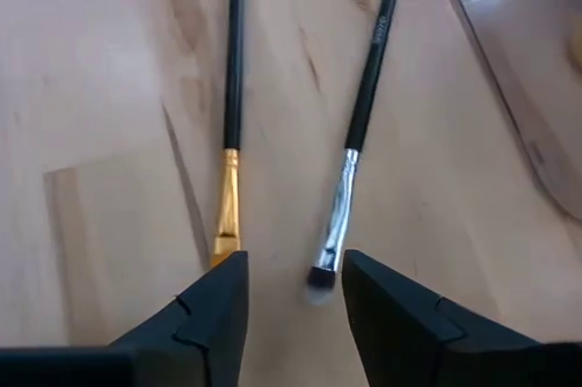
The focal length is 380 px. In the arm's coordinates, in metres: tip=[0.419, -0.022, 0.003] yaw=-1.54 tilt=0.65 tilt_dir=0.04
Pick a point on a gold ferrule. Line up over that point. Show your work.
Gold ferrule: pixel (227, 209)
Where the gripper would land: (301, 274)
Error right in the picture ≈ -0.023 m
Error up in the picture ≈ 0.021 m
Picture right, in the arm's axes = (cos(yaw), sin(yaw)) = (cos(-1.54), sin(-1.54)) = (0.031, -1.000)
Picture up, in the arm's axes = (-sin(yaw), cos(yaw)) = (1.000, 0.031)
Move = error right × picture right + error up × picture up = -0.023 × (0.031, -1.000) + 0.021 × (1.000, 0.031) = (0.020, 0.024) m
Target = tip + move = (0.419, -0.022) + (0.020, 0.024) = (0.439, 0.002) m
Distance to move = √(0.020² + 0.024²) = 0.031 m
Lined up before moving (within 0.02 m)? 0.031 ≥ 0.02, so no
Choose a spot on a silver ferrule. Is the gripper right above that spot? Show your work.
Silver ferrule: pixel (337, 226)
Where the gripper would land: (301, 274)
Error right in the picture ≈ 0.012 m
Error up in the picture ≈ 0.016 m
Picture right, in the arm's axes = (cos(yaw), sin(yaw)) = (cos(-1.54), sin(-1.54)) = (0.031, -1.000)
Picture up, in the arm's axes = (-sin(yaw), cos(yaw)) = (1.000, 0.031)
Move = error right × picture right + error up × picture up = 0.012 × (0.031, -1.000) + 0.016 × (1.000, 0.031) = (0.016, -0.012) m
Target = tip + move = (0.419, -0.022) + (0.016, -0.012) = (0.435, -0.034) m
Distance to move = √(0.016² + (-0.012)²) = 0.02000 m
Lined up (within 0.02 m)? 0.02000 ≥ 0.02, so no
